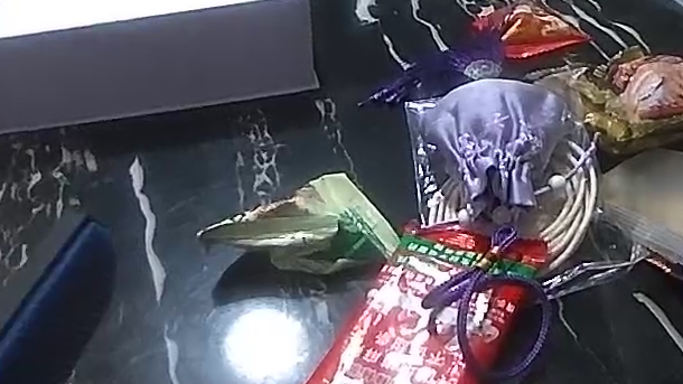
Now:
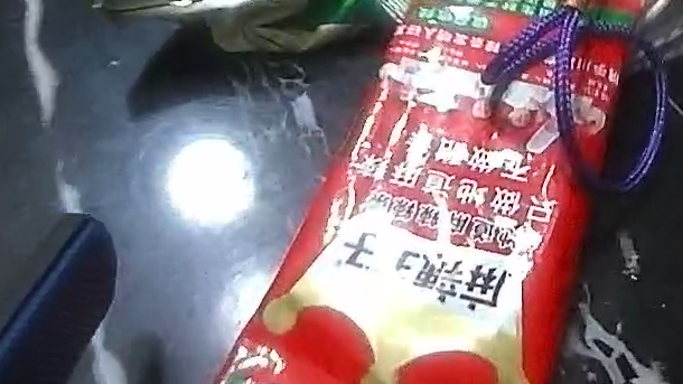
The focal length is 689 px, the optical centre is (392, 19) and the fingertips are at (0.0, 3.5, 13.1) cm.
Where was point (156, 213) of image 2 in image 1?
[224, 364]
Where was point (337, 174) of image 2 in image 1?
[335, 350]
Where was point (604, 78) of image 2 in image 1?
[503, 309]
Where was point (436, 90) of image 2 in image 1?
[399, 307]
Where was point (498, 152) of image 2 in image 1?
[428, 347]
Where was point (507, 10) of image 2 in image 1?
[451, 261]
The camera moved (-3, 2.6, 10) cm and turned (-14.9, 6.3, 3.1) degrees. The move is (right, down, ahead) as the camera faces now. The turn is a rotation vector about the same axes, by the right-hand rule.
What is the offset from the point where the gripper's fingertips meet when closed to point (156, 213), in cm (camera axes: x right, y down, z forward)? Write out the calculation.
Same point in image 1: (224, 364)
Lens distortion: too large to triangulate
Estimated depth ~ 14.2 cm
Right of the camera ~ -5.2 cm
Down from the camera ~ 4.3 cm
From the fingertips = (right, down, depth) - fingertips = (-5.2, 4.3, 14.2) - (0.0, 3.5, 13.1) = (-5.2, 0.8, 1.1) cm
Between the fingers? no
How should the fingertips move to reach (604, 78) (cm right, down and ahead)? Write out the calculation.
Same point in image 1: (503, 309)
Lens distortion: large, but it has little effect on this depth
Corrected for the turn = (503, 309) rotated by (14.9, -6.3, -3.1) degrees = (431, 109)
Shift in x = 431 - 604 = -173 px
Pixels from centre = 431 - 392 = 39 px
Depth = (focal length * move right - pixels from centre * move ahead) / shift = (689 * (-3) - 39 * 10) / (-173) = (-2067 - 390) / (-173) = -2457 / (-173) = 14.2 cm
Right of the camera ~ 4.5 cm
Down from the camera ~ 1.3 cm
From the fingertips = (right, down, depth) - fingertips = (4.5, 1.3, 14.2) - (0.0, 3.5, 13.1) = (4.5, -2.2, 1.1) cm
Between the fingers? no
